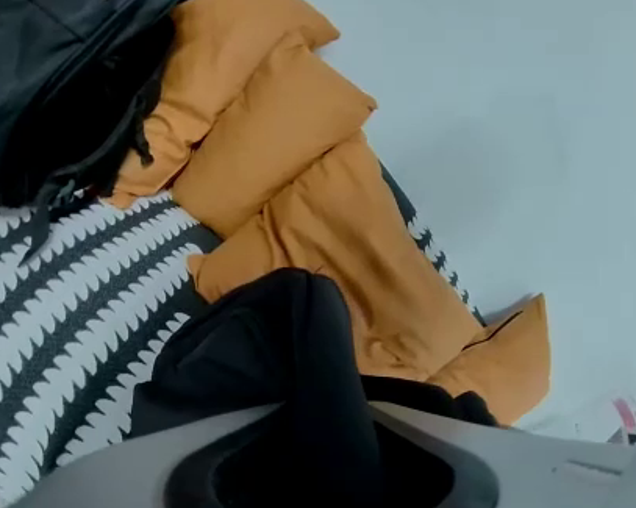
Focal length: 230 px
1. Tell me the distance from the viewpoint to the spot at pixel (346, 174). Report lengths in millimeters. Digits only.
418
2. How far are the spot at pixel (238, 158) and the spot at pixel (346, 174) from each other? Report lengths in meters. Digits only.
0.195
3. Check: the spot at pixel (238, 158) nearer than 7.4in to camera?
no
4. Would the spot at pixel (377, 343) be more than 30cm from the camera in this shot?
yes
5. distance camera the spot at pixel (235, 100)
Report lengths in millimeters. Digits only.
395
